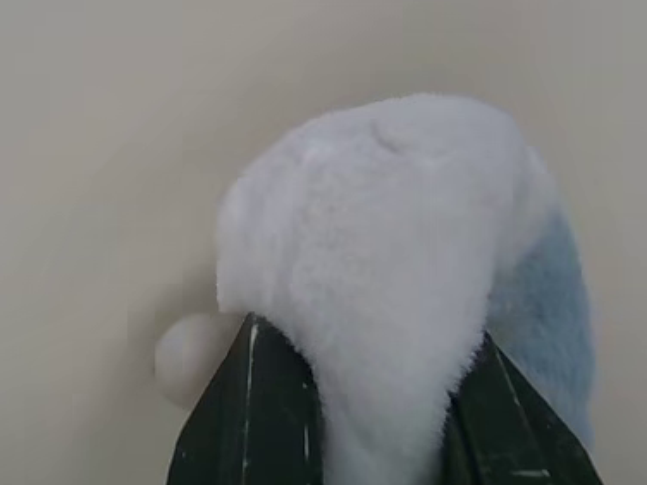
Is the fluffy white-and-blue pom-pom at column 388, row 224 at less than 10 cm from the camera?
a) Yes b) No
a
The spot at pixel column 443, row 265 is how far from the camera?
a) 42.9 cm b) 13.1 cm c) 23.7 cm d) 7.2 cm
d
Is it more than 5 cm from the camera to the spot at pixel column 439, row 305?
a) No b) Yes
b
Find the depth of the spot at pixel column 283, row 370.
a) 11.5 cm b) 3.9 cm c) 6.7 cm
c
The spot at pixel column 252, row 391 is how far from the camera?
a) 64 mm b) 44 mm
a
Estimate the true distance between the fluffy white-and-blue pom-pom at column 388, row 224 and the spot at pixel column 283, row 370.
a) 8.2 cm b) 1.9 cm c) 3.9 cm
b
